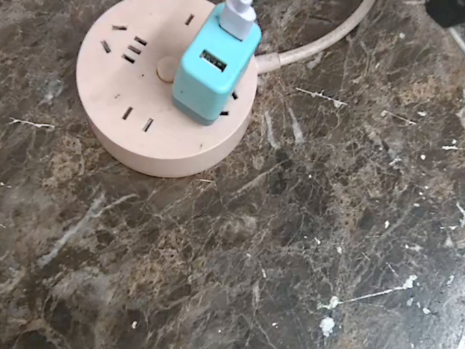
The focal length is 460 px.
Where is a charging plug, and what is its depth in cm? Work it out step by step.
Location: (216, 59)
Endpoints: (186, 51), (241, 77)
Size in the image = sqrt((241 - 186)^2 + (77 - 51)^2) = 61 px
Actual size: about 2.7 cm
Distance = focal length * actual size / size in the image = 460 * 2.7 / 61 = 20.4 cm
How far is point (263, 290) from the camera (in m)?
0.26
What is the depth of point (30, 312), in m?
0.24
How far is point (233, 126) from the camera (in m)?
0.26
